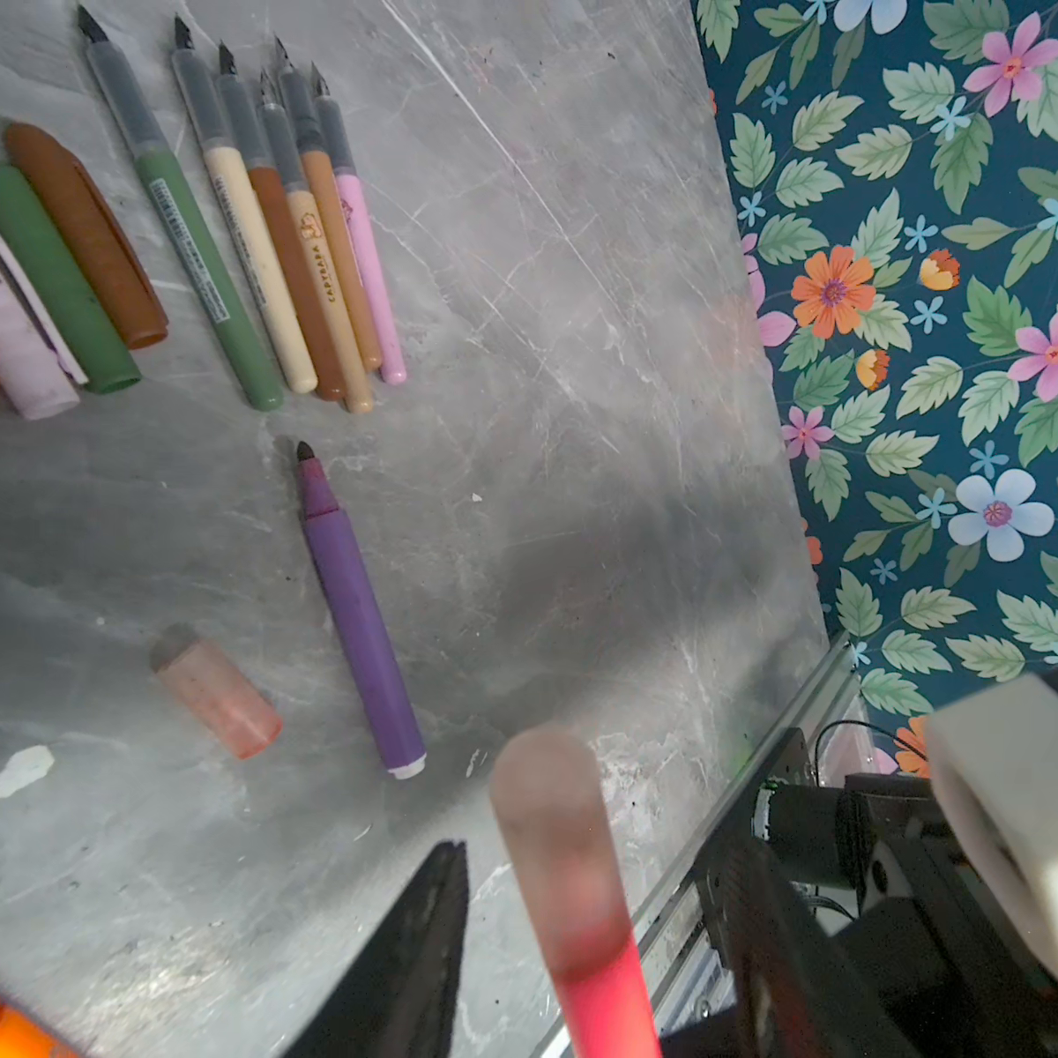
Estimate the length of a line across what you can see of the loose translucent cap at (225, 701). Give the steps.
Real size: about 4.5 cm
Edge pixels: (160, 636), (268, 744)
Apparent size = sqrt((268 - 160)^2 + (744 - 636)^2) = 153 px
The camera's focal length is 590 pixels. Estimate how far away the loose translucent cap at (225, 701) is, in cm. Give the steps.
Depth = focal length * real size / apparent size = 590 * 4.5 / 153 = 17.4 cm
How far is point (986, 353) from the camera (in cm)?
58.6
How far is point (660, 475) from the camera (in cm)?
42.6
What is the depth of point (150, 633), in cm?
17.8
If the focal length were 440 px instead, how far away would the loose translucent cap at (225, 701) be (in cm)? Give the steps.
Depth = focal length * real size / apparent size = 440 * 4.5 / 153 = 12.9 cm
